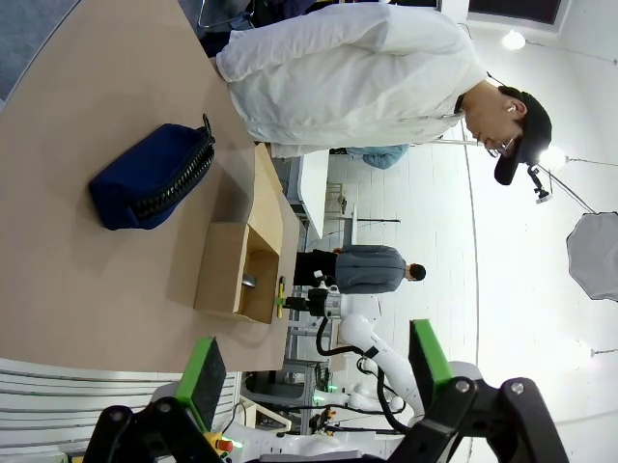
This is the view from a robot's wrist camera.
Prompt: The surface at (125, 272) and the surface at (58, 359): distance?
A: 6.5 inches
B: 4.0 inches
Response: A: 6.5 inches

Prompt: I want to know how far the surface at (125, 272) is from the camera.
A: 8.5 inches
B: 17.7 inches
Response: B: 17.7 inches

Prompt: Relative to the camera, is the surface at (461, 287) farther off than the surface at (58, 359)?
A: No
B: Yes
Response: B: Yes

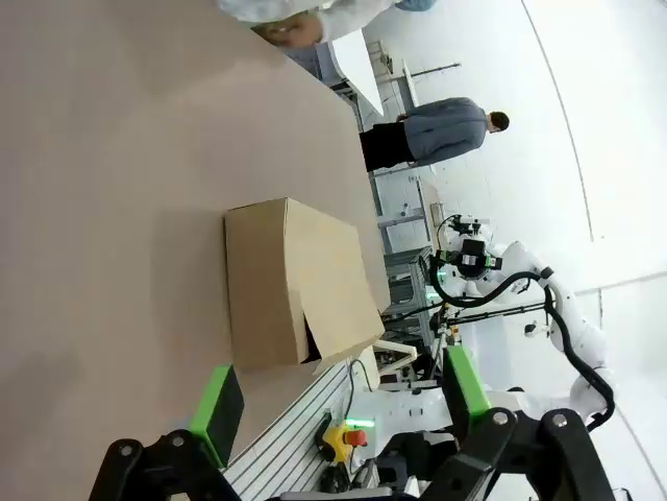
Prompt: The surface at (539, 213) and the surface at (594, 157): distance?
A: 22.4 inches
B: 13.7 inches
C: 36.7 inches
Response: C: 36.7 inches

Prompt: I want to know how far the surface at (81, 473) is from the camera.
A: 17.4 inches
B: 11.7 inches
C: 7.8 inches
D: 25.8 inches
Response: C: 7.8 inches

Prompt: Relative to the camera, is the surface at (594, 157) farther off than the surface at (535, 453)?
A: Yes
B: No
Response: A: Yes

